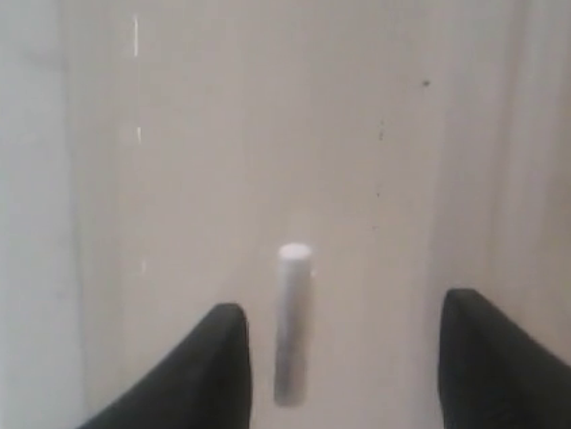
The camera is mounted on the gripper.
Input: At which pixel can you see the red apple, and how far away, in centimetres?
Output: I can't find the red apple in this picture.
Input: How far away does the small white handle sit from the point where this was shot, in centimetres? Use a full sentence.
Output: Relative to the camera, the small white handle sits at a depth of 12.3 cm.
